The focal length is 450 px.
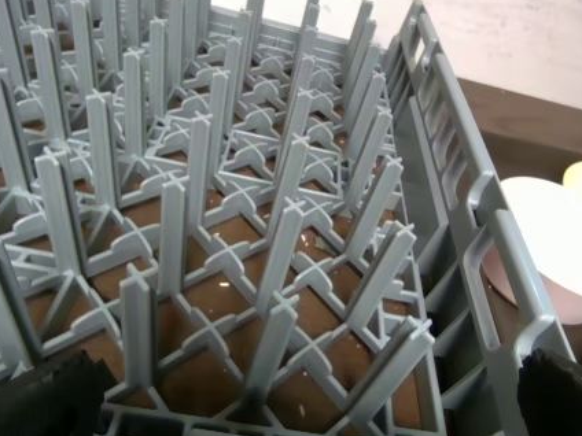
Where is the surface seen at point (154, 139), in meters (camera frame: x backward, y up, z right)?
(-0.334, 0.059, -0.101)

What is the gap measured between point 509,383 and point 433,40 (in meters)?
0.295

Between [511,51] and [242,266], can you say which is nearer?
[242,266]

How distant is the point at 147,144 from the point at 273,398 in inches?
7.90

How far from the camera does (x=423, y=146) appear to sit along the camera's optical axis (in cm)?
33.4

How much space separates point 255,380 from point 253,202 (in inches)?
5.12

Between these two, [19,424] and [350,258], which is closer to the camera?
[19,424]

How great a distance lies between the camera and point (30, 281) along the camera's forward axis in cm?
22.5

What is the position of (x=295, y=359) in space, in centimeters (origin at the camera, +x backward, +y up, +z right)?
(-22.2, -7.1, 0.2)

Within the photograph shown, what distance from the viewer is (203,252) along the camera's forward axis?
0.880ft

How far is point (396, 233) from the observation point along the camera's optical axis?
0.678 feet

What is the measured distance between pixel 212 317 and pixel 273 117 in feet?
0.683

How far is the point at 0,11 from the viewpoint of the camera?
30.3 cm

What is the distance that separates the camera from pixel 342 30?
55.6 centimetres

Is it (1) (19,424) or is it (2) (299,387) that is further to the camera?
(2) (299,387)

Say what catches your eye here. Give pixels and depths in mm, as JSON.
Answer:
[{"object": "white bowl", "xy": [575, 266], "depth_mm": 335}, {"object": "rack wall", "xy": [452, 176], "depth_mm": 283}]

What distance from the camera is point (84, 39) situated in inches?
12.28

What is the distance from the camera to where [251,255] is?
0.278 m
